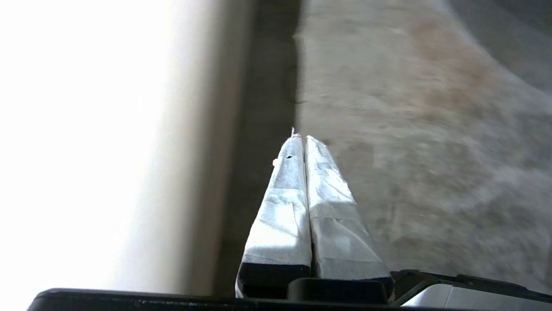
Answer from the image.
In camera coordinates, the carpet at (409, 129) has a depth of 67.5 cm.
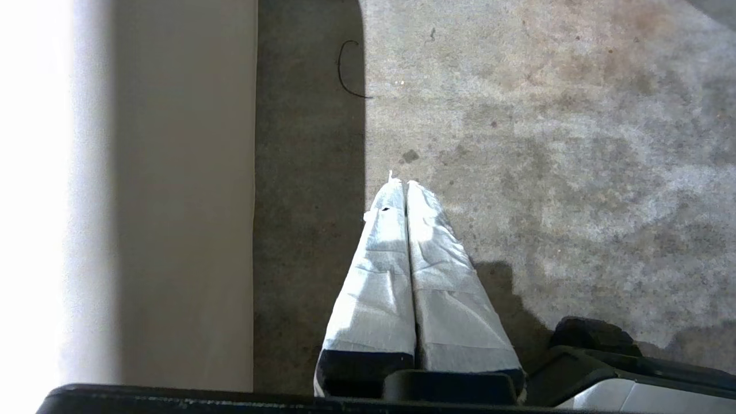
In camera coordinates, the spot at (299, 285) has a depth of 58.5 cm.
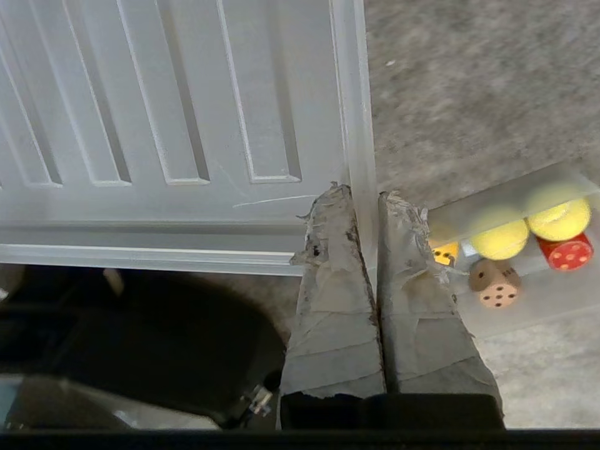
In camera coordinates, the tan die at (494, 284) has a depth of 49.8 cm.
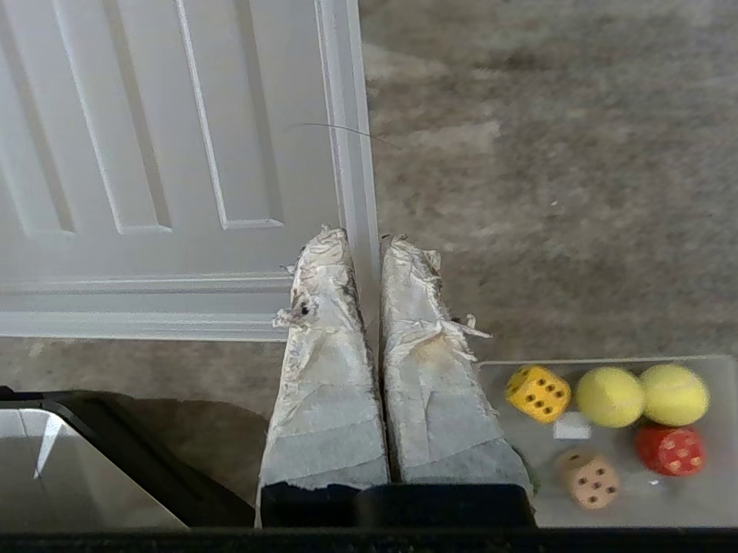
In camera coordinates, the red die at (671, 449) has a depth of 56.8 cm.
